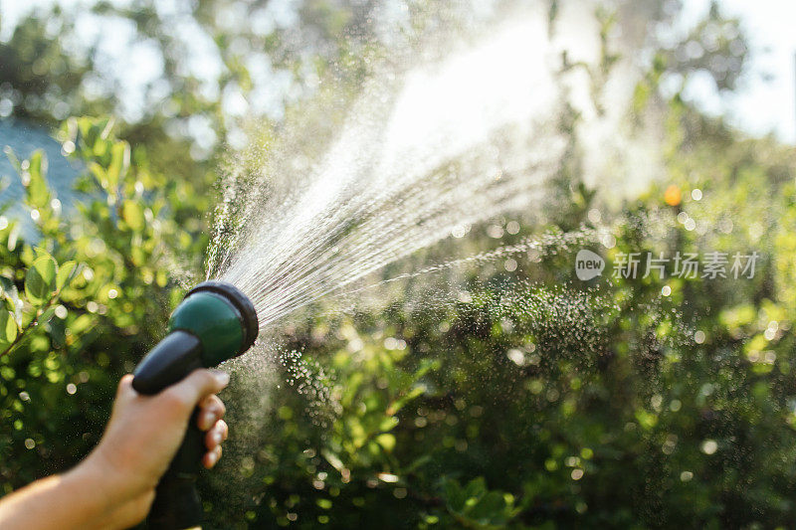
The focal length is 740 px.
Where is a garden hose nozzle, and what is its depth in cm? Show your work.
Position in the image: (172, 361)
Edge pixels: (164, 528), (214, 281)
Size in pixels = √((214 - 164)² + (528 - 281)²) = 252 px
True size ≈ 17.4 cm
Depth = focal length × true size / size in pixels = 740 × 17.4 / 252 = 51.1 cm
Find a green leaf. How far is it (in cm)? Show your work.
Position in the image: (38, 181)
Edge pixels: (38, 149), (39, 208)
Size in pixels = √((39 - 38)² + (208 - 149)²) = 59 px
True size ≈ 5.6 cm
Depth = focal length × true size / size in pixels = 740 × 5.6 / 59 = 70.2 cm
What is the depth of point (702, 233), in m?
0.868
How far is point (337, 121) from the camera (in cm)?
86.0
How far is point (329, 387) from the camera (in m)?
0.731
